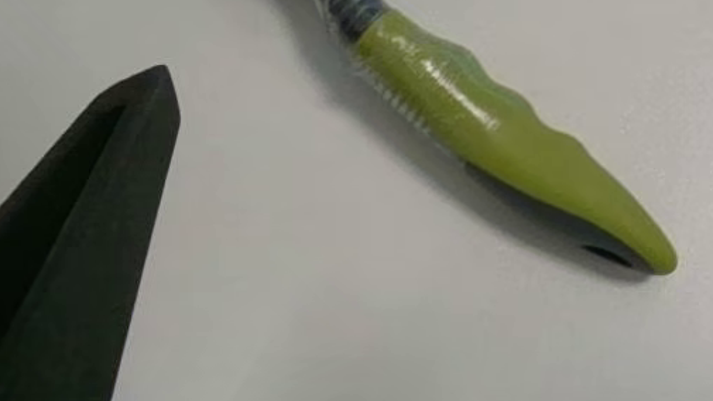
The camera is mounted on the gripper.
**Question:** Sliding the lime-green handle straight sideways out of the frame, which way is the longer trip, right or left?
**Answer:** Left.

**Question:** Looking at this photo directly, which side of the picture is the lime-green handle on, right or left?
**Answer:** Right.

